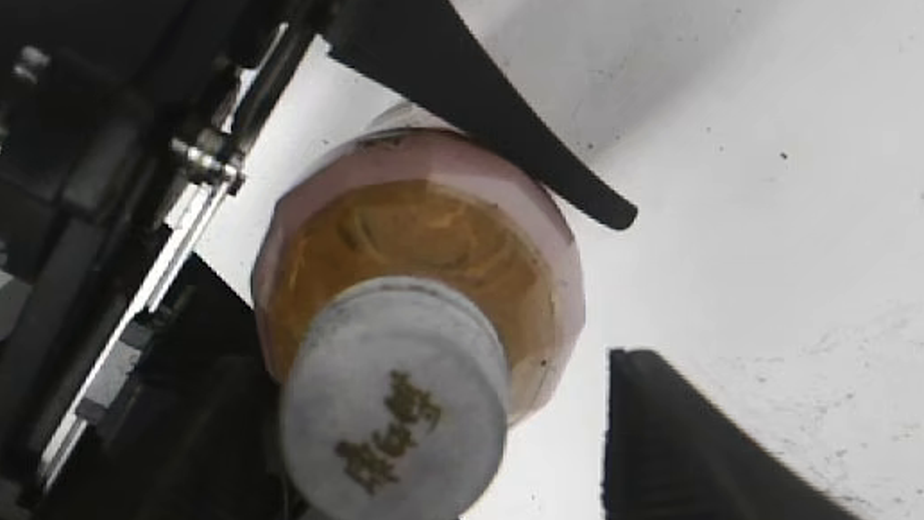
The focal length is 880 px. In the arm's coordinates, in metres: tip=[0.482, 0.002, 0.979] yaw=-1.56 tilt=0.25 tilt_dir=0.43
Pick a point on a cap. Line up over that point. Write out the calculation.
Cap: pixel (394, 406)
Going straight down, the gripper lands at: (436, 421)
Gap right in the picture ≈ -0.004 m
Gap up in the picture ≈ 0.006 m
Picture right, in the arm's axes = (cos(yaw), sin(yaw)) = (cos(-1.56), sin(-1.56)) = (0.011, -1.000)
Picture up, in the arm's axes = (-sin(yaw), cos(yaw)) = (1.000, 0.011)
Move = gap right × picture right + gap up × picture up = -0.004 × (0.011, -1.000) + 0.006 × (1.000, 0.011) = (0.006, 0.004) m
Goal = tip + move = (0.482, 0.002) + (0.006, 0.004) = (0.488, 0.006) m
Distance to move = √(0.006² + 0.004²) = 0.007 m
Already lined up (within 0.02 m)? 0.007 < 0.02, so yes
